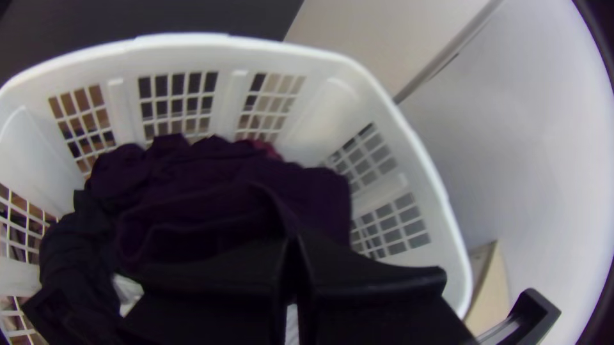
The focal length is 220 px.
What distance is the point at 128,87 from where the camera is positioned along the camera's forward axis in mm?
182

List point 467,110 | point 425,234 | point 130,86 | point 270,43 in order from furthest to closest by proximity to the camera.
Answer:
point 467,110 → point 425,234 → point 270,43 → point 130,86

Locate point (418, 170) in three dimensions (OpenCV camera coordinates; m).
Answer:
(0.172, -0.009, 0.264)

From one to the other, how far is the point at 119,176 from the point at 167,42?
178 mm

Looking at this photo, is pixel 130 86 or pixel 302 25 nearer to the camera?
pixel 130 86

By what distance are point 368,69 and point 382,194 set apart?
40.1 centimetres

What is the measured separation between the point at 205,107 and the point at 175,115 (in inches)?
1.72

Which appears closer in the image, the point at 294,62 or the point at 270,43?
the point at 270,43

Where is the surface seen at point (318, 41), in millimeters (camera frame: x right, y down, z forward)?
(95, -472, 661)

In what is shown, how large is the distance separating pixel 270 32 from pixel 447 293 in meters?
0.98

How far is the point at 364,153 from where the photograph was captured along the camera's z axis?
331 mm

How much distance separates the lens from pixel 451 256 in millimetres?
227

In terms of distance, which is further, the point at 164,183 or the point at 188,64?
the point at 164,183

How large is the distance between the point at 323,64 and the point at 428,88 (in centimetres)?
30.1

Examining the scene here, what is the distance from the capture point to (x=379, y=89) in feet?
0.98

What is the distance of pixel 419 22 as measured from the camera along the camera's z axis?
363 mm

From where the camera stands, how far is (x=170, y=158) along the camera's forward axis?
269mm

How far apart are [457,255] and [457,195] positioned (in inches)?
9.28

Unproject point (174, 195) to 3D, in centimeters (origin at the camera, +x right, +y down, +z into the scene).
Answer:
(-14.6, 2.3, 24.7)

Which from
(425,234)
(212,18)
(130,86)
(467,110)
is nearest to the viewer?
(130,86)

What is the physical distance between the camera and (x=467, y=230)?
37.2 cm

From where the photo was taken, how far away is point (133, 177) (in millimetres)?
232

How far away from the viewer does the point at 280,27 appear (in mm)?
759
